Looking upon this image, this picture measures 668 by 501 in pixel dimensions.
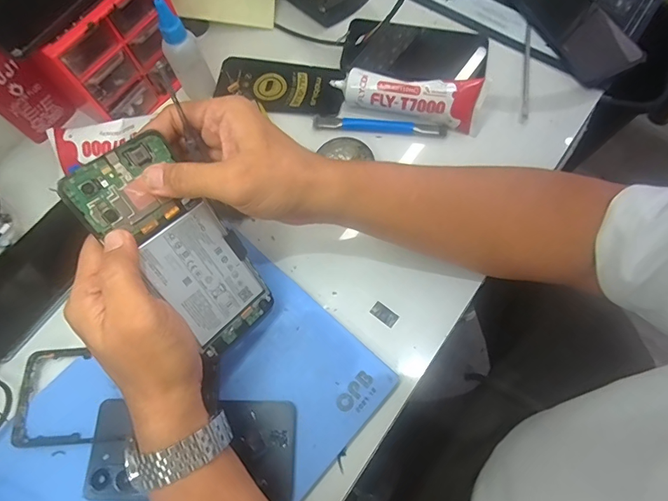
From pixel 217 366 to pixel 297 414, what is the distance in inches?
3.12

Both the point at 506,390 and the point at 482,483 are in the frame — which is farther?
the point at 506,390

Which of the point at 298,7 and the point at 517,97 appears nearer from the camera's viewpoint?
the point at 517,97

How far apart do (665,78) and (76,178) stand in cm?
118.4

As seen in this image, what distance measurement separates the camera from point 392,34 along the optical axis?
471 millimetres

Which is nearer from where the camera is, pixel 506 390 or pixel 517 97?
pixel 517 97

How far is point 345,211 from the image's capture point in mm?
303

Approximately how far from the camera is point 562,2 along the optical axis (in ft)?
1.69

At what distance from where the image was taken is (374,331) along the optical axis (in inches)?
14.53

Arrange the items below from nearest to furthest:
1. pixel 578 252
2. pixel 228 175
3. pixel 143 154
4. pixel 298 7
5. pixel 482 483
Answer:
pixel 228 175, pixel 143 154, pixel 578 252, pixel 482 483, pixel 298 7

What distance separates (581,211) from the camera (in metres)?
0.32

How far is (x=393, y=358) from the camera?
361mm

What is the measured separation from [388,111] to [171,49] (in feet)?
0.73

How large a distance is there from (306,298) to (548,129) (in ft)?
1.01

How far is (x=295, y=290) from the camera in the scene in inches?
14.80

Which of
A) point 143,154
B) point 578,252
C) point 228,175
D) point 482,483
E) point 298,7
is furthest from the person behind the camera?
point 298,7

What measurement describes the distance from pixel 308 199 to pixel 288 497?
230mm

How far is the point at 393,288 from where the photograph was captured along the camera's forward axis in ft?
1.25

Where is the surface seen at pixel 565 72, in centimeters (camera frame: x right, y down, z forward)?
(25.6, -19.6, 45.3)

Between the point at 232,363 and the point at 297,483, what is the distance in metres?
0.11

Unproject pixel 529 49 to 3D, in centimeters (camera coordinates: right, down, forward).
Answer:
(22.2, -22.8, 46.7)

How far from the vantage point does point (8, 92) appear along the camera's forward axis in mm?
391

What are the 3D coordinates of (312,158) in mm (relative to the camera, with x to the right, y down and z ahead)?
(-15, -65, 288)
